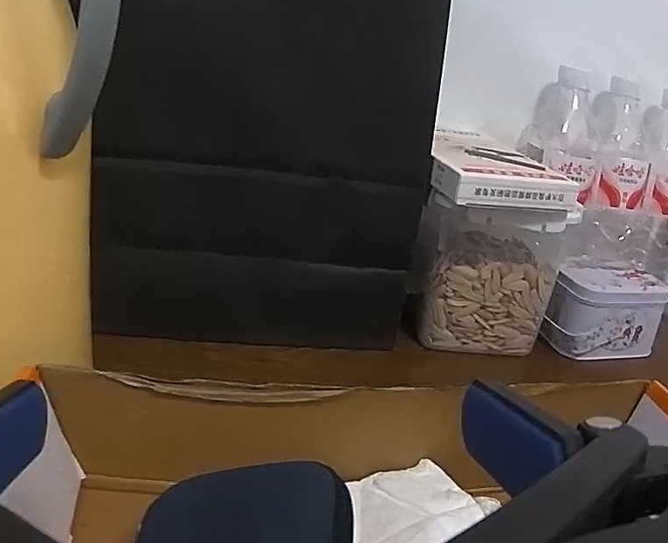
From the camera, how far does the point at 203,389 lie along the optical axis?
290 mm

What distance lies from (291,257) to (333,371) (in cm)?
8.6

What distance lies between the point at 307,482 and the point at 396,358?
28.4cm

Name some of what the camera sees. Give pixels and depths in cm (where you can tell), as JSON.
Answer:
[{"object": "matte black paper bag", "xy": [269, 113], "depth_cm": 42.7}, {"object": "small tin", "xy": [605, 310], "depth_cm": 50.4}, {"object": "clear seed jar", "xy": [487, 288]}]

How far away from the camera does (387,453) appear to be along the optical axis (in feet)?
1.058

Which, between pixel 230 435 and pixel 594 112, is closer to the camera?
pixel 230 435

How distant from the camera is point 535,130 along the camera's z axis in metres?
0.573

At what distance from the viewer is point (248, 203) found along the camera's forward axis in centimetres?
44.4

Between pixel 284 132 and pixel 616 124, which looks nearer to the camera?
pixel 284 132

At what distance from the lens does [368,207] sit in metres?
0.456

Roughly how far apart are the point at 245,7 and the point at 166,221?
155 millimetres

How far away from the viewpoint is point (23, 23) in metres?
0.262

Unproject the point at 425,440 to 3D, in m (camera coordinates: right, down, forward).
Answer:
(0.048, 0.086, 0.323)

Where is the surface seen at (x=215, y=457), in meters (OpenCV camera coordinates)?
(-0.056, 0.092, 0.306)

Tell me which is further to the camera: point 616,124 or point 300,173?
point 616,124

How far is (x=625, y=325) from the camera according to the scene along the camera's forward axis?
1.689ft

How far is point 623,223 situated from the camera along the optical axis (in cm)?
57.4

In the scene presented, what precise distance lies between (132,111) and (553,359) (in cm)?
37.8
